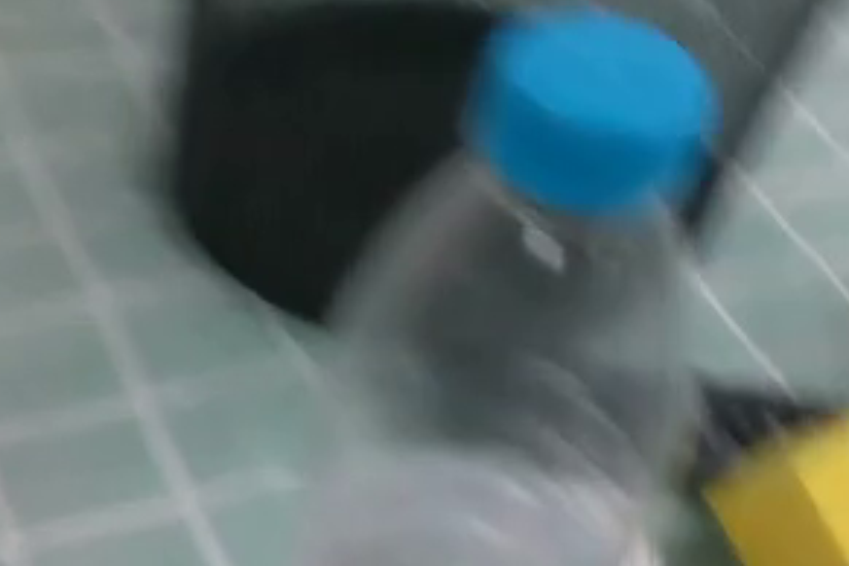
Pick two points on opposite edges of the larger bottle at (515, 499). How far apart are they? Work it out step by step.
Actual span ≈ 5.0 cm
Edge pixels: (337, 464), (640, 525)
Apparent span = √((640 − 337)² + (525 − 464)²) = 309 px
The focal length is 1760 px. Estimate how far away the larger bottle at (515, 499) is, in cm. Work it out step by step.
Distance from the camera = focal length × actual span / apparent span = 1760 × 5.0 / 309 = 28.5 cm
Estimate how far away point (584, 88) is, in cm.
24.3
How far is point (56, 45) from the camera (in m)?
0.599
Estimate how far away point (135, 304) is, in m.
0.511
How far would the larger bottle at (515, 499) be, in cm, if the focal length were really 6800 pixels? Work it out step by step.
Distance from the camera = focal length × actual span / apparent span = 6800 × 5.0 / 309 = 110.0 cm
